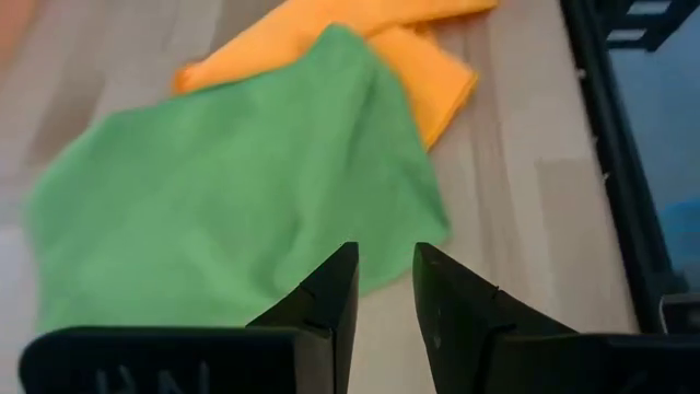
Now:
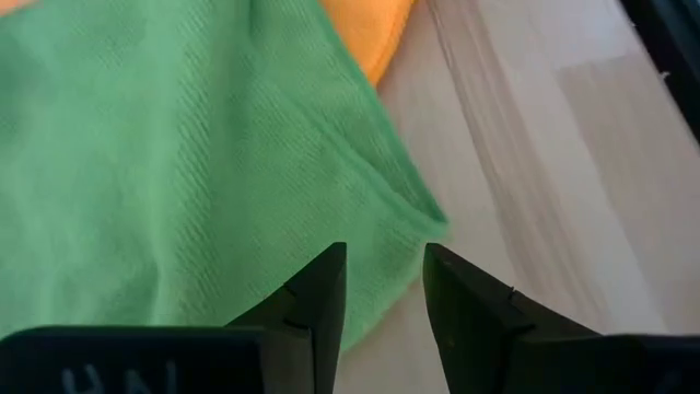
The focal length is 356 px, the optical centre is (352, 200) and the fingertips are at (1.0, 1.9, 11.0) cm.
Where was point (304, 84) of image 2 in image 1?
[389, 143]
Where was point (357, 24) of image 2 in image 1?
[424, 114]
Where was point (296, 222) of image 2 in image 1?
[372, 215]
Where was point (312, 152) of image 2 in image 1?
[386, 179]
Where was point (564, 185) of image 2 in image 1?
[523, 225]
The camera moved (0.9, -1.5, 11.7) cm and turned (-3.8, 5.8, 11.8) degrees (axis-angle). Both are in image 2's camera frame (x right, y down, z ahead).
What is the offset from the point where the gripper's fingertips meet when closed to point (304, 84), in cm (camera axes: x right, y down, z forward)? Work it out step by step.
Match in image 1: (389, 143)
Lens distortion: small
Corrected for the turn = (389, 143) rotated by (3.8, -5.8, -11.8) degrees = (338, 116)
Parallax in x = 338 - 304 = 34 px
Pixels from centre = 338 - 352 = -14 px
Depth = (focal length × move right - pixels from centre × move ahead) / parallax = (356 × 0.9 - (-14) × 11.7) / 34 = (320.4 - (-163.8)) / 34 = 484.2 / 34 = 14.2 cm
Right of the camera = (x - centre x) × depth / focal length = (304 - 352) × 14.2 / 356 = -1.9 cm
Down from the camera = (y - centre y) × depth / focal length = (84 - 200) × 14.2 / 356 = -4.6 cm
From the fingertips = (right, down, depth) - fingertips = (-1.9, -4.6, 14.2) - (1.0, 1.9, 11.0) = (-2.9, -6.5, 3.2) cm
Between the fingers? no
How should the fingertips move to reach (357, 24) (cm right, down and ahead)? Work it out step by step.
Match in image 1: (424, 114)
Lens distortion: small
Corrected for the turn = (424, 114) rotated by (3.8, -5.8, -11.8) degrees = (367, 81)
Parallax in y = 81 - 24 = 57 px
Pixels from centre = 81 - 200 = -119 px
Depth = (focal length × move down - pixels from centre × move ahead) / parallax = (356 × (-1.5) - (-119) × 11.7) / 57 = (-534 - (-1392.3)) / 57 = 858.3 / 57 = 15.1 cm
Right of the camera = (x - centre x) × depth / focal length = (357 - 352) × 15.1 / 356 = 0.2 cm
Down from the camera = (y - centre y) × depth / focal length = (24 - 200) × 15.1 / 356 = -7.5 cm
From the fingertips = (right, down, depth) - fingertips = (0.2, -7.5, 15.1) - (1.0, 1.9, 11.0) = (-0.8, -9.4, 4.1) cm
Between the fingers? no
